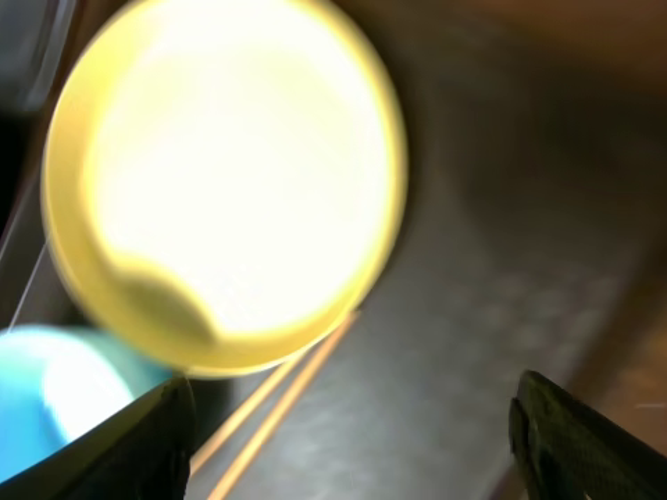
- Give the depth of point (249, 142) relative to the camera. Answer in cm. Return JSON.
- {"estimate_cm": 22.7}
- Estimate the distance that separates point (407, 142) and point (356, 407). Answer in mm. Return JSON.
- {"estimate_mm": 129}
